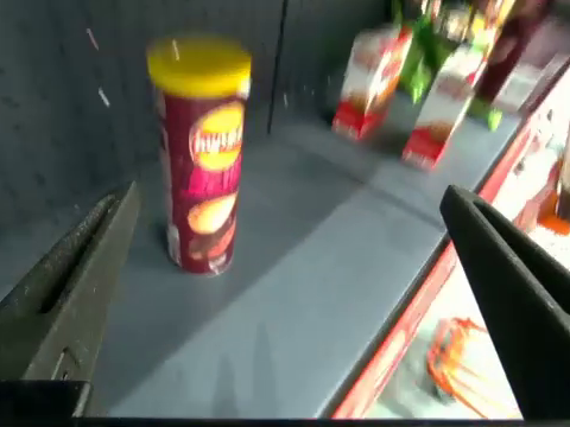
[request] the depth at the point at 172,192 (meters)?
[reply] 0.278
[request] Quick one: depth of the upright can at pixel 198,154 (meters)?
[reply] 0.247
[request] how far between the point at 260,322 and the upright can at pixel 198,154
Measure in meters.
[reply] 0.159
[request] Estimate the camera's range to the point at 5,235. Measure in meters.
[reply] 0.293
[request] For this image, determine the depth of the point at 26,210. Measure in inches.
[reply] 11.8
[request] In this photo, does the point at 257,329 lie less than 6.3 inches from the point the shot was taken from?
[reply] No.
